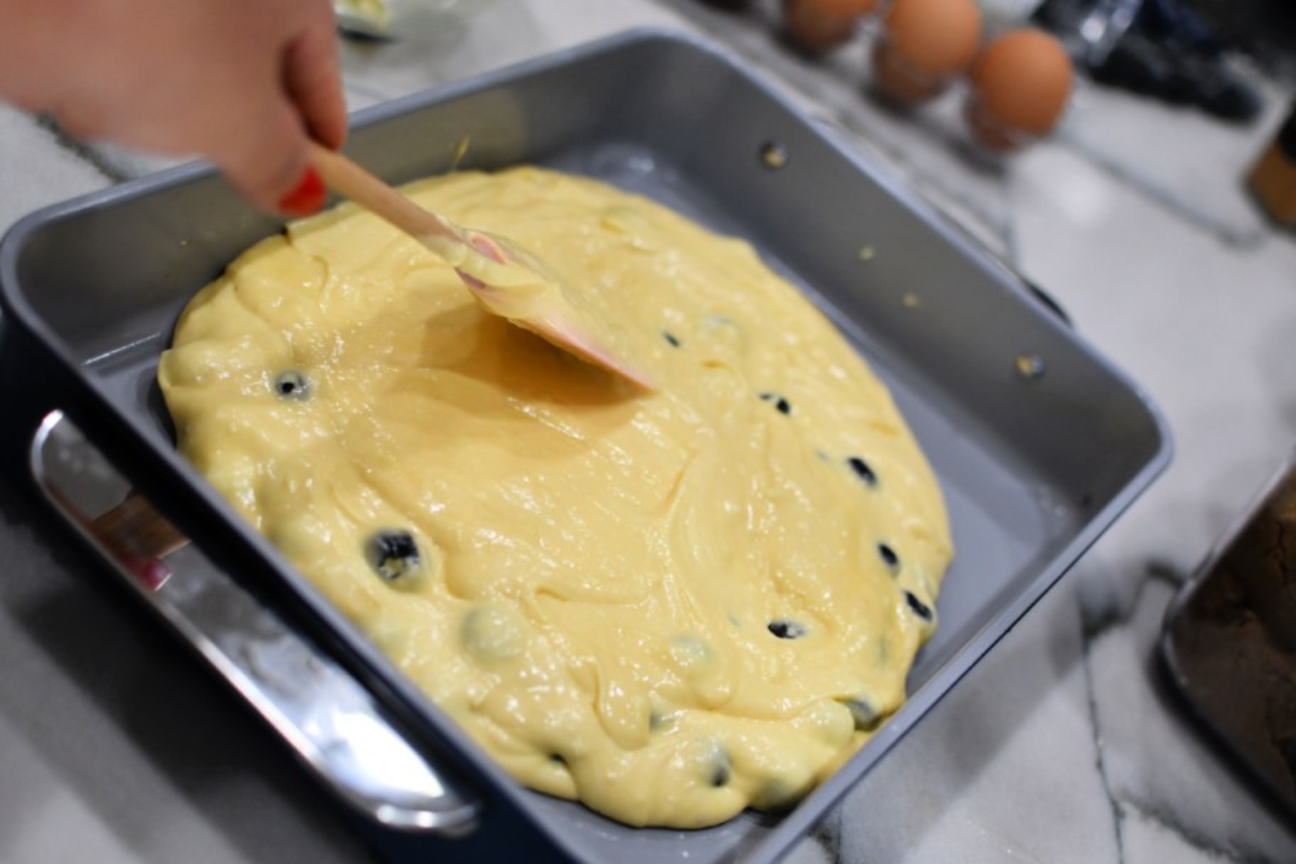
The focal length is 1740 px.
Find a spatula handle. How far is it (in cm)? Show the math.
Position in the image: (378, 195)
Opposite edges: (311, 154), (461, 242)
Apparent size = sqrt((461 - 311)^2 + (242 - 154)^2) = 174 px
Actual size ≈ 4.2 cm
Depth = focal length * actual size / apparent size = 1740 * 4.2 / 174 = 42.0 cm
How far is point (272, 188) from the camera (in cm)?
37.4
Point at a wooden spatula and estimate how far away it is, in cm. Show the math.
Position in the image: (488, 267)
Opposite edges: (311, 151), (652, 384)
Apparent size = sqrt((652 - 311)^2 + (384 - 151)^2) = 413 px
Actual size ≈ 11.1 cm
Depth = focal length * actual size / apparent size = 1740 * 11.1 / 413 = 46.8 cm
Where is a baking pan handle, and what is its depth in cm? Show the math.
Position in the image: (250, 645)
Opposite edges: (33, 436), (468, 833)
Apparent size = sqrt((468 - 33)^2 + (833 - 436)^2) = 589 px
Actual size ≈ 13.4 cm
Depth = focal length * actual size / apparent size = 1740 * 13.4 / 589 = 39.6 cm
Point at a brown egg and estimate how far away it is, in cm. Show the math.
Position in the image: (1018, 88)
Opposite edges: (988, 147), (1048, 34)
Apparent size = sqrt((1048 - 988)^2 + (147 - 34)^2) = 128 px
Actual size ≈ 5.3 cm
Depth = focal length * actual size / apparent size = 1740 * 5.3 / 128 = 72.0 cm
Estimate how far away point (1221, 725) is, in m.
0.546
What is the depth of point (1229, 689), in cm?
53.8
